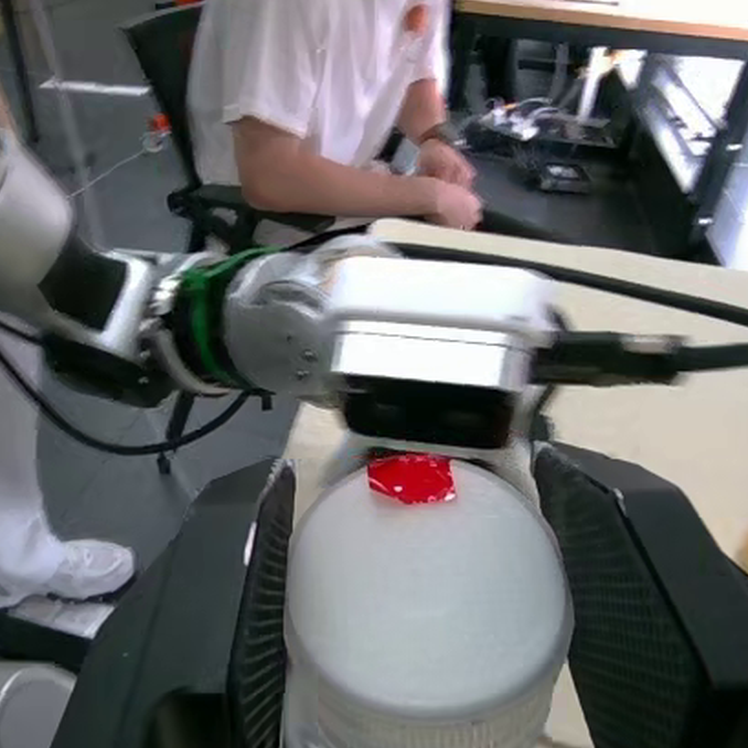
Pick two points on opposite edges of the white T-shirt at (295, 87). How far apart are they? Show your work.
True size ~ 30.2 cm
Endpoints: (191, 87), (408, 87)
Apparent size = 408 - 191 = 217 px
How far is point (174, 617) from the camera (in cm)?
6.6
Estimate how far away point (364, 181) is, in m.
0.952
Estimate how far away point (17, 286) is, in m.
0.302
